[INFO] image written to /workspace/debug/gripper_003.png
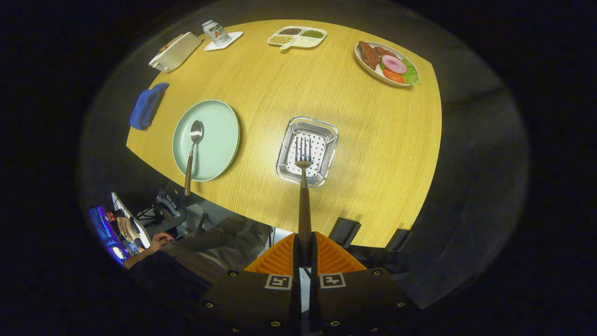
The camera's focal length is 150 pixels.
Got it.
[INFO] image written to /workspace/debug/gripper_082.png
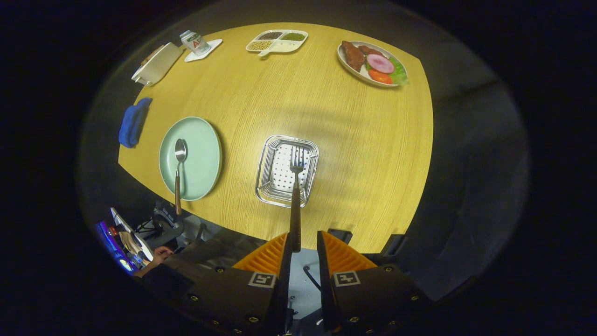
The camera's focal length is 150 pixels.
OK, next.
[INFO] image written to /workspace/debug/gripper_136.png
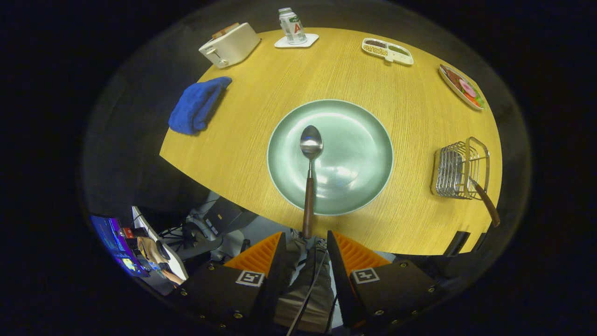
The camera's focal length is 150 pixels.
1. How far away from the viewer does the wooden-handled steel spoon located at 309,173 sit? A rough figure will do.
The wooden-handled steel spoon located at 309,173 sits about 237mm away.
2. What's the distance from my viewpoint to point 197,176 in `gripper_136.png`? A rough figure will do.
Somewhere near 318mm.
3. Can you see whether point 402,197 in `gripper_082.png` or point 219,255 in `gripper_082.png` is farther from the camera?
Point 219,255 in `gripper_082.png`, I'd say.
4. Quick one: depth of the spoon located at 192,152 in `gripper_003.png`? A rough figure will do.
About 292mm from the camera.
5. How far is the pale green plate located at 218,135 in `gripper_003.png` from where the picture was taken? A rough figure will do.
Approximately 303mm.
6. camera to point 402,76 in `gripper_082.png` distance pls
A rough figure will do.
It's 255mm away.
